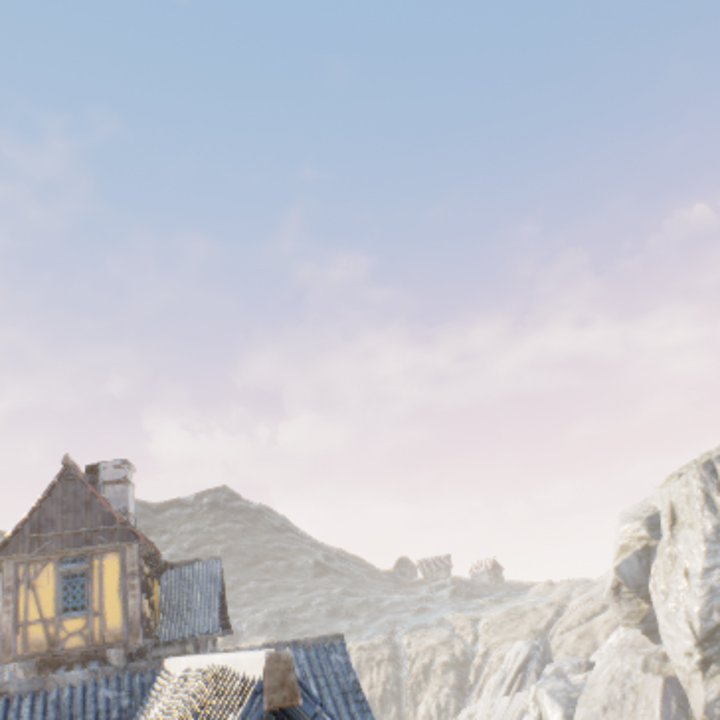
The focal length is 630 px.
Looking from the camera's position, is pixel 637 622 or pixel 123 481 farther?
pixel 637 622

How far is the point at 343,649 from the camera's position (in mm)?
11098

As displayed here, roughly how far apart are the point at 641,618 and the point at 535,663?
484 inches

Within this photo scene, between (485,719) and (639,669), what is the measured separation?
16.7 metres

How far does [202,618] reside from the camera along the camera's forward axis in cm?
2283

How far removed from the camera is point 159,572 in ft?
79.1

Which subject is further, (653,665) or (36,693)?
(653,665)

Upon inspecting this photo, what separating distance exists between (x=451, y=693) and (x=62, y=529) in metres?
55.5

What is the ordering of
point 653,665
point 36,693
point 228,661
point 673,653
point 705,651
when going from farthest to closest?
point 653,665, point 673,653, point 705,651, point 36,693, point 228,661

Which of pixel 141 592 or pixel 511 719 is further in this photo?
pixel 511 719

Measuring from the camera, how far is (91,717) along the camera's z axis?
8994 millimetres

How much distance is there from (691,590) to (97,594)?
33566mm

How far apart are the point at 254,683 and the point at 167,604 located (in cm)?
2216

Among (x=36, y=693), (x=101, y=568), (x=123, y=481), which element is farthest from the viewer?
(x=123, y=481)

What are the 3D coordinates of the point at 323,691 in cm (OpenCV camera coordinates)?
(-66, 565, 1028)

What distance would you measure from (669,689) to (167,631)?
1290 inches

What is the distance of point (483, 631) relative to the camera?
77.6 meters

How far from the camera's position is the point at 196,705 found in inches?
188

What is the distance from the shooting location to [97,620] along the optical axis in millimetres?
18322

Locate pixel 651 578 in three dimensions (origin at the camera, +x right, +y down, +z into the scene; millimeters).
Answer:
(19447, 15036, 43373)

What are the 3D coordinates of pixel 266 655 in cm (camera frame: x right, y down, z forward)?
(-59, 182, 369)

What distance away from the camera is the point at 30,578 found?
18.4 meters

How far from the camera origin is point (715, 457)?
39.3 meters
